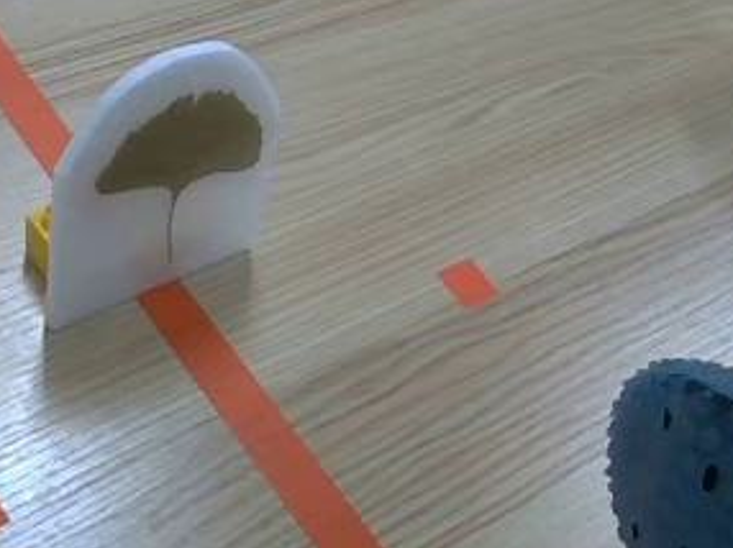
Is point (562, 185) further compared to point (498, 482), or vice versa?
point (562, 185)

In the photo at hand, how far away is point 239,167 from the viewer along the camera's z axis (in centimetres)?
35.8

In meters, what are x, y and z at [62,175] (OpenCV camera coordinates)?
(-0.093, -0.031, 0.303)

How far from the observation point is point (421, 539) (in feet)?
1.107

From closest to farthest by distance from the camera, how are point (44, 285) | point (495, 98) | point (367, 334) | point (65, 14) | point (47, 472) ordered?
point (47, 472) → point (44, 285) → point (367, 334) → point (65, 14) → point (495, 98)

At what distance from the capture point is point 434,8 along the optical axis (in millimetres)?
541

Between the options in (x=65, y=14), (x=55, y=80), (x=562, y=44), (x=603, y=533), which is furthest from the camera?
(x=562, y=44)

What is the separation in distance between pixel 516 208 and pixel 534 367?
0.282 ft

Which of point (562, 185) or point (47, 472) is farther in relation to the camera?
point (562, 185)

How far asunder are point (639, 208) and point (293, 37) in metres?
0.179

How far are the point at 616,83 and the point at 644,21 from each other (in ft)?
0.213

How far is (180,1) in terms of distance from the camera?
0.489 metres

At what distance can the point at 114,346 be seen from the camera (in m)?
0.350

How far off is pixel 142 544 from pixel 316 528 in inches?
2.29

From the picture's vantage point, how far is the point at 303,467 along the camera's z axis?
13.44 inches

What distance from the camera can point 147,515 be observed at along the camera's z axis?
0.312 metres

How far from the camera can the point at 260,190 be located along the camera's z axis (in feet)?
1.236

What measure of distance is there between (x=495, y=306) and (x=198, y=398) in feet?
0.437

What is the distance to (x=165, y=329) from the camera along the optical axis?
362mm

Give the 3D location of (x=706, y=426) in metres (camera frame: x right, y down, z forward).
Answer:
(0.034, 0.016, 0.109)

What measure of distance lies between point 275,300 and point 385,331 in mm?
44

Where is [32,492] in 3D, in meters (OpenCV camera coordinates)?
(-0.106, 0.070, 0.304)

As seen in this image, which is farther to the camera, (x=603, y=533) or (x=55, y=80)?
(x=55, y=80)
